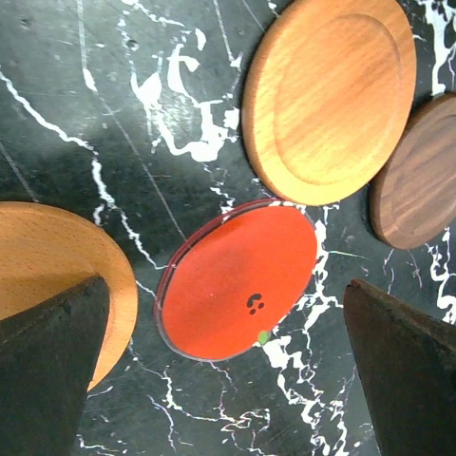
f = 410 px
From the fingertips, how far forward (along the gripper axis) is the red coaster at pixel (237, 280) (inches)? No need to be exact. Return JSON. Answer: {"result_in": 1}
